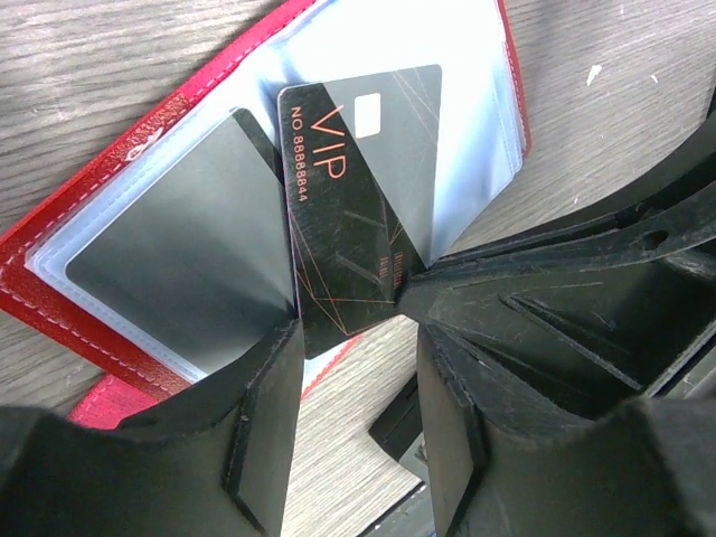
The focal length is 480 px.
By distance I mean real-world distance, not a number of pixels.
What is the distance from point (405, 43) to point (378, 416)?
151 mm

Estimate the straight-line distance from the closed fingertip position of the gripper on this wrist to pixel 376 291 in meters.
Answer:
0.018

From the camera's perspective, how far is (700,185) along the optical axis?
14.0 cm

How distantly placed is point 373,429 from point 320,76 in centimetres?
15.0

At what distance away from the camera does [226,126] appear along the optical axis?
11.2cm

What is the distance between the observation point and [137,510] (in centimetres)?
4.9

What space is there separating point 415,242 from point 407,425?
0.285 feet

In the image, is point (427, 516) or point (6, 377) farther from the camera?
point (427, 516)

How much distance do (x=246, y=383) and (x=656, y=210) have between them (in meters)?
0.131

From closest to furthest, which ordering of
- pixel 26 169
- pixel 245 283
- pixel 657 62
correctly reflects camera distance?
pixel 26 169 < pixel 245 283 < pixel 657 62

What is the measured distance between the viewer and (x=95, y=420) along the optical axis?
0.125m

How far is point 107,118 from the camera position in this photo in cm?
10.2

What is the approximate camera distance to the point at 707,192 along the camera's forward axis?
12.5 cm

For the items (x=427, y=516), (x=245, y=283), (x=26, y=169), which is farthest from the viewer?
(x=427, y=516)

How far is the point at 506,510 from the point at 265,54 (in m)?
0.103

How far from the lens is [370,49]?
0.125m

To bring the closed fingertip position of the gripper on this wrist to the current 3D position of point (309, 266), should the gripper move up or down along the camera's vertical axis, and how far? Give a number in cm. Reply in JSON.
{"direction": "up", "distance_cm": 1.9}

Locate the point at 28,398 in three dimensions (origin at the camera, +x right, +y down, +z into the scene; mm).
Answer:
(-78, 31, 115)

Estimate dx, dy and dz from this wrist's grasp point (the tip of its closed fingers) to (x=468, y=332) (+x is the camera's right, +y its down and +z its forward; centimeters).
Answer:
(3.8, 0.3, 1.3)

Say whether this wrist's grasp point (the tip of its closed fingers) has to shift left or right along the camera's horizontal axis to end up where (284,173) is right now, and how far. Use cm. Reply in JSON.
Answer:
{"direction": "left", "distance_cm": 1.8}

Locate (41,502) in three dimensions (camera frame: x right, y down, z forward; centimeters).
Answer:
(-2.3, 1.7, 3.5)

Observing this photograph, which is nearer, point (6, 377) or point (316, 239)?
point (6, 377)

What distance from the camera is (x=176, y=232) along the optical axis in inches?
4.48

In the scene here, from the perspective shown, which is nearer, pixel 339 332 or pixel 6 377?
pixel 6 377

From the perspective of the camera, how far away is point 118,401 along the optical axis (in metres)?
0.126

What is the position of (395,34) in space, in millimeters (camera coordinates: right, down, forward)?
(10, -62, 128)

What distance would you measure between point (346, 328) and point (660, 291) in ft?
0.306
